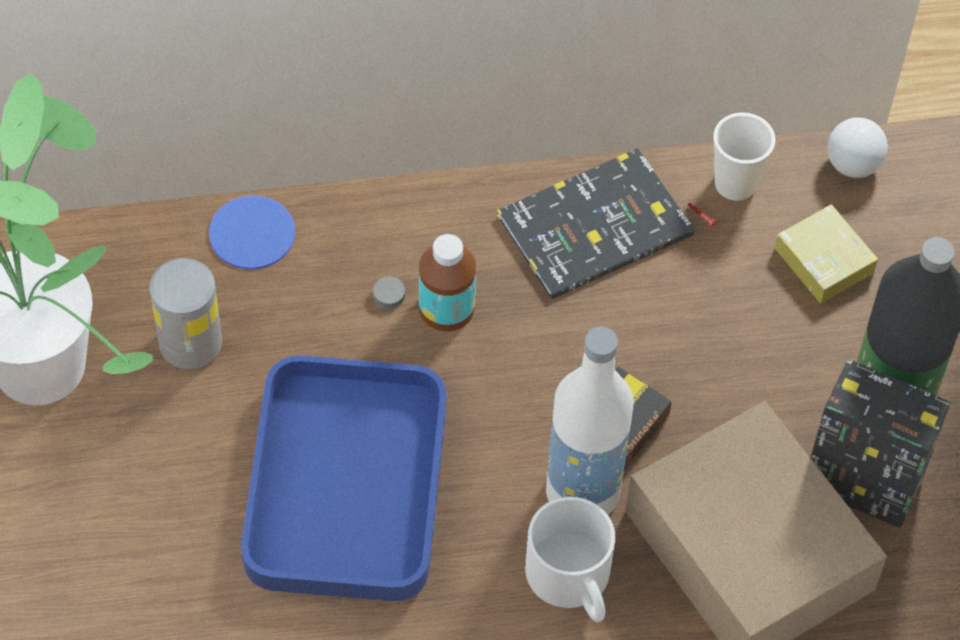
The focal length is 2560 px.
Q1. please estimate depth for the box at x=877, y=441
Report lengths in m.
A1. about 2.50 m

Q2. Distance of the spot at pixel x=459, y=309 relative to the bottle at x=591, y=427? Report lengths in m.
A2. about 0.30 m

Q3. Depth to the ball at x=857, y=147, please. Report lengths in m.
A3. about 2.78 m

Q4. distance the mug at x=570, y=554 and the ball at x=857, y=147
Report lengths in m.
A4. about 0.57 m

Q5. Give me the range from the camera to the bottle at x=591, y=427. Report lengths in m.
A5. about 2.44 m

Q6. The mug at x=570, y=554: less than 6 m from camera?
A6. yes

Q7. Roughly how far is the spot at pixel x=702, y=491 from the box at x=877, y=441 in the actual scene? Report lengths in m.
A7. about 0.18 m

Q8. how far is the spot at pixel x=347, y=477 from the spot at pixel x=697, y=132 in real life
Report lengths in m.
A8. about 1.00 m

